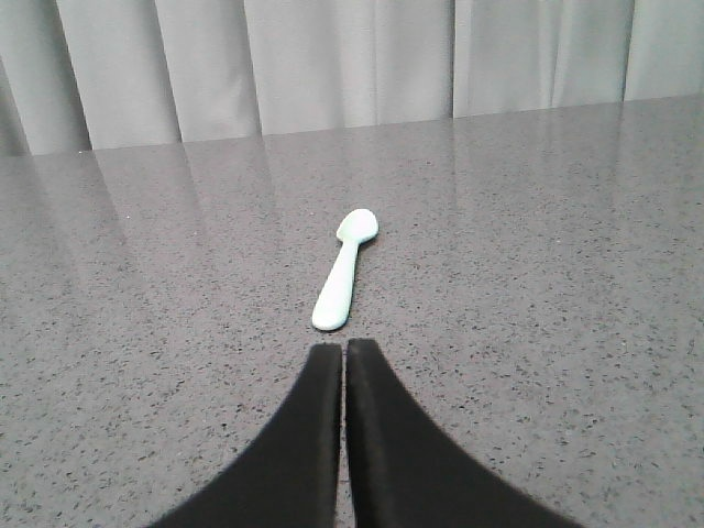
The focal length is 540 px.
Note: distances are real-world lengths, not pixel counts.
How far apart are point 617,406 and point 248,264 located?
264 millimetres

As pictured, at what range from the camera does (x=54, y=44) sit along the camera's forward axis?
0.778 m

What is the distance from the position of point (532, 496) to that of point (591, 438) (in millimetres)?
42

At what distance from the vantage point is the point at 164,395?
0.955 feet

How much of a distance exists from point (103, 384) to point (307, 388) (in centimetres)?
25.0

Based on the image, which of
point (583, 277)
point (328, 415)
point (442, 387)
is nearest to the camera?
point (328, 415)

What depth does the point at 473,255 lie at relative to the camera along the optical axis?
394mm

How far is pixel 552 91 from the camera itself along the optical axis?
759mm

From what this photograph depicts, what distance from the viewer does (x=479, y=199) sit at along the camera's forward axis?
489mm

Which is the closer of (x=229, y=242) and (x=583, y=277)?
(x=583, y=277)

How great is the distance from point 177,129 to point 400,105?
1.069 feet

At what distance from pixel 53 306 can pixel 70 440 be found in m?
0.154

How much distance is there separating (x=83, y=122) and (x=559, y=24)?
68.4cm

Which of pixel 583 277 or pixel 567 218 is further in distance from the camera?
pixel 567 218

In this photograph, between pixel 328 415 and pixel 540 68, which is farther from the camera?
pixel 540 68

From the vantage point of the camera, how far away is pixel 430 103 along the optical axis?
771 millimetres

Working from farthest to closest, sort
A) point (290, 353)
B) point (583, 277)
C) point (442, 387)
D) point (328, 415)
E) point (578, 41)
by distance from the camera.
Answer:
point (578, 41) → point (583, 277) → point (290, 353) → point (442, 387) → point (328, 415)

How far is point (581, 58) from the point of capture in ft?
2.407

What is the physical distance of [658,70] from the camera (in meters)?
0.732

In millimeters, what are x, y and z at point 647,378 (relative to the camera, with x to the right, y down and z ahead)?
(147, 65, 263)

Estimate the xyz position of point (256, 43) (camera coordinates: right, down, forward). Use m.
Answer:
(-0.108, -0.267, 0.740)

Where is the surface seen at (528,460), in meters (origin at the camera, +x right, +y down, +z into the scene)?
(0.079, 0.090, 0.228)

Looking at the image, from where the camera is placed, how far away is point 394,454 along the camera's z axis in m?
0.076
